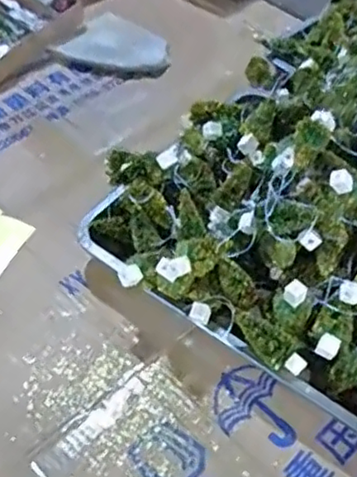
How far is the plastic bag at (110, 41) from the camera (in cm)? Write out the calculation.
Edges: (54, 48), (165, 71)
True span ≈ 17.0 cm
Span in pixels = √((165 - 54)² + (71 - 48)²) = 113 px
Focal length ≈ 640 px
Depth = focal length × true span / span in pixels = 640 × 17.0 / 113 = 96.3 cm
